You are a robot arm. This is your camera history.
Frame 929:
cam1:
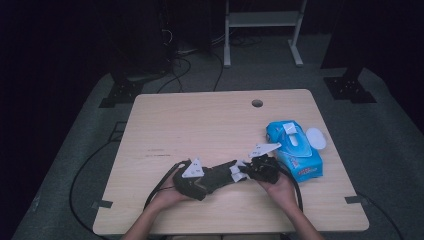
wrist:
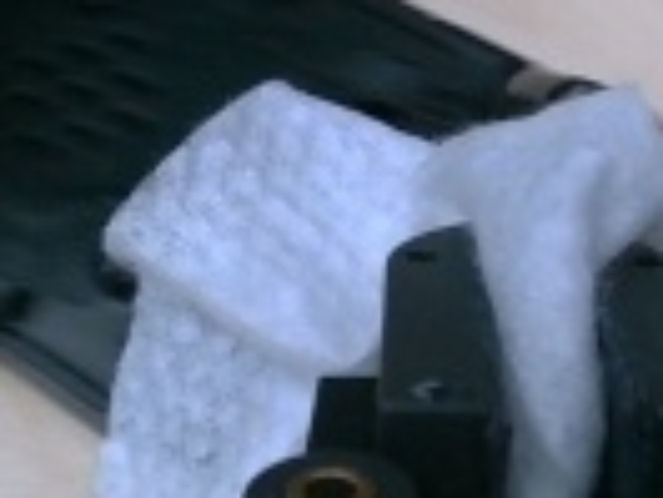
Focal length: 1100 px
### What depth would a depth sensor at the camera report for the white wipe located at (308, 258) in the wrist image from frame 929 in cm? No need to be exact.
9

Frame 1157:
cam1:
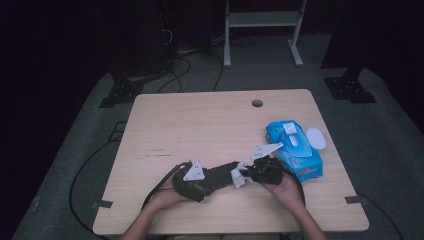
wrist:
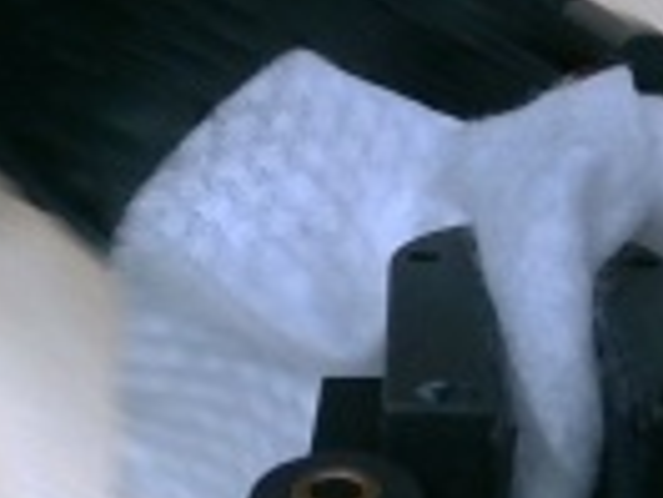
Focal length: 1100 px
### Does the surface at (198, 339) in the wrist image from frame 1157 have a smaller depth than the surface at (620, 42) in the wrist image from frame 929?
Yes

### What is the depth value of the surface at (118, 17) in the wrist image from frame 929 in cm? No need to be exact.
15

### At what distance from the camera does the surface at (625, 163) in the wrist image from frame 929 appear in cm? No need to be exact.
9

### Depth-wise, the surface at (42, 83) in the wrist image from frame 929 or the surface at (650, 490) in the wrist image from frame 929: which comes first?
surface at (650, 490) in the wrist image from frame 929

